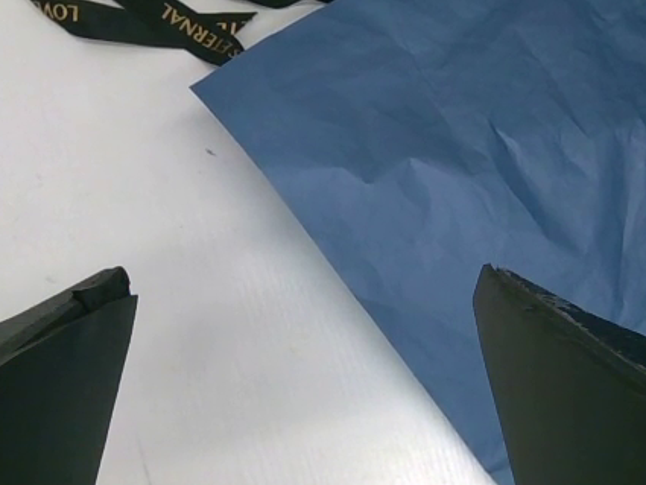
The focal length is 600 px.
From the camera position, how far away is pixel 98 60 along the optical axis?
1.271 feet

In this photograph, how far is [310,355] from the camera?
1.230 ft

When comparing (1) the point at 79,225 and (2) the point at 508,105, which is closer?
(2) the point at 508,105

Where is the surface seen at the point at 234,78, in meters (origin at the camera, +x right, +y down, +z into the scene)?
(-0.046, -0.085, 0.306)

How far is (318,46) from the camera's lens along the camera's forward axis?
32.9 cm

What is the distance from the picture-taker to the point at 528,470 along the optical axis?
0.118 meters

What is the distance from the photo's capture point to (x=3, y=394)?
86 mm

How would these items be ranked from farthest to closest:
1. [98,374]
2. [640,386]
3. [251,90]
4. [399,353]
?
[399,353], [251,90], [98,374], [640,386]

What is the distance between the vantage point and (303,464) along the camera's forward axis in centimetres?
37.3

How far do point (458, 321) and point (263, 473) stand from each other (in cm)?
15.2

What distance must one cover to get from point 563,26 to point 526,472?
0.326 meters

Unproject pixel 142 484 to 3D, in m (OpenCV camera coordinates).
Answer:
(-0.113, 0.151, 0.376)

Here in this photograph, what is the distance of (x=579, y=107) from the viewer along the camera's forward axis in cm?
35.8

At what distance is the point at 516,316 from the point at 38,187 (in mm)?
351

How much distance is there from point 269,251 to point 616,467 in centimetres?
30.4

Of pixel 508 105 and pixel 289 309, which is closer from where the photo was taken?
pixel 508 105

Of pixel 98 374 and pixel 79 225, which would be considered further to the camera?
pixel 79 225

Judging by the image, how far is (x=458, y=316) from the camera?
0.347m

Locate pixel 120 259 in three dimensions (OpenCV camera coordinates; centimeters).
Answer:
(-13.0, 1.1, 38.2)

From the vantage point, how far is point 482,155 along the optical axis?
341 mm

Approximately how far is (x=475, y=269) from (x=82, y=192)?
25.2 centimetres

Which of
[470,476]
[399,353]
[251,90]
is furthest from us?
[470,476]

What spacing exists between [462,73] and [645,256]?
0.516ft
